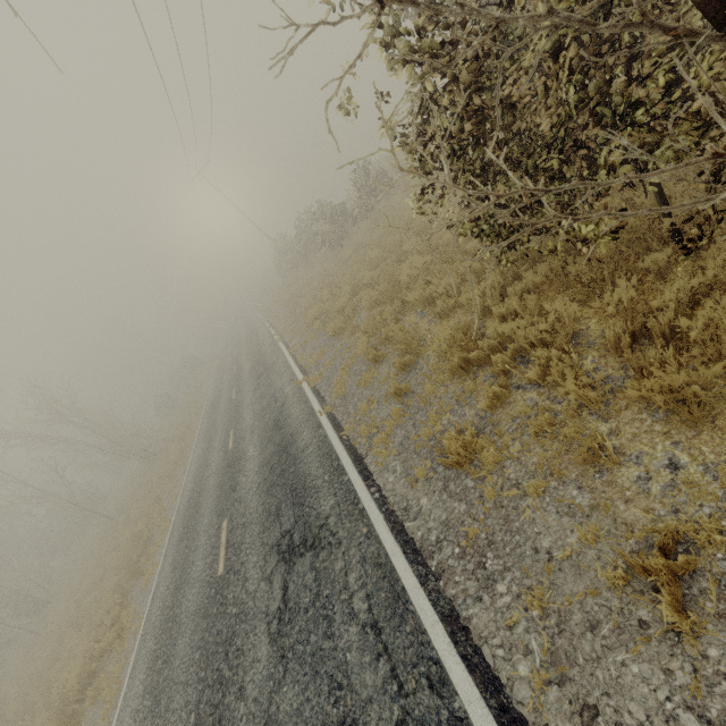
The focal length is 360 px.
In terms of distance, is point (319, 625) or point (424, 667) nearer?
point (424, 667)

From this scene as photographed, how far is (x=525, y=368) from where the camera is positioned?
503 cm

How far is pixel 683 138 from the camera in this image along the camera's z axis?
3.13m

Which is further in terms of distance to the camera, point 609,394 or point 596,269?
point 596,269

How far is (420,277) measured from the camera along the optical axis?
973 centimetres

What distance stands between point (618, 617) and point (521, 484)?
140 centimetres

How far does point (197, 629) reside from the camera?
6879mm

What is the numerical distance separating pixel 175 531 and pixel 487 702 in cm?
1223

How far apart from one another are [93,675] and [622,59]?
16731mm

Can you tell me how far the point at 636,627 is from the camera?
2643 mm

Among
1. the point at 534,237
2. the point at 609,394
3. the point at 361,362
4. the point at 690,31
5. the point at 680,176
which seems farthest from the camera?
the point at 361,362

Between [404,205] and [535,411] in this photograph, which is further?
[404,205]

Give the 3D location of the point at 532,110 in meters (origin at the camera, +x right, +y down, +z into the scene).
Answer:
(1.77, -2.64, 3.80)

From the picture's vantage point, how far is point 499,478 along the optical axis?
4211mm

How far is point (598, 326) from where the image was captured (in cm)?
468

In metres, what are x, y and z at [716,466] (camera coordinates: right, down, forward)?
(2.78, 0.82, 2.86)

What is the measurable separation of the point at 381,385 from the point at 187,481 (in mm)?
11726

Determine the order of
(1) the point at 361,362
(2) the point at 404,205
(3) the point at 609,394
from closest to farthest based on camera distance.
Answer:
(3) the point at 609,394, (1) the point at 361,362, (2) the point at 404,205

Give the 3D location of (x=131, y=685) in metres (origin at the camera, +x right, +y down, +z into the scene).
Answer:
(-4.97, 6.91, 7.78)

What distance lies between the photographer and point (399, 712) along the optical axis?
10.9ft

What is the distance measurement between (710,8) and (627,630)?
372 cm
